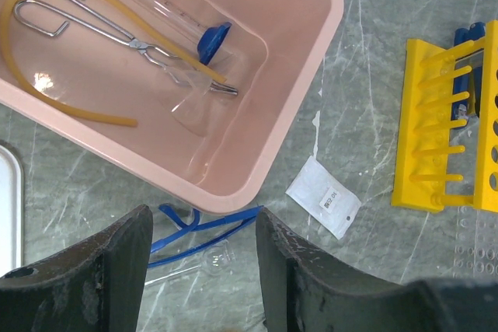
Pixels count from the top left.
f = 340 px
If a hook dragged the white packet located at (324, 197) horizontally until it reached the nearer side edge of the picture, would it move right or left? right
Bucketing x into two bins where bin 0 is the right half, which does the yellow rack located at (425, 149) fall in, column 1 or column 0? column 0
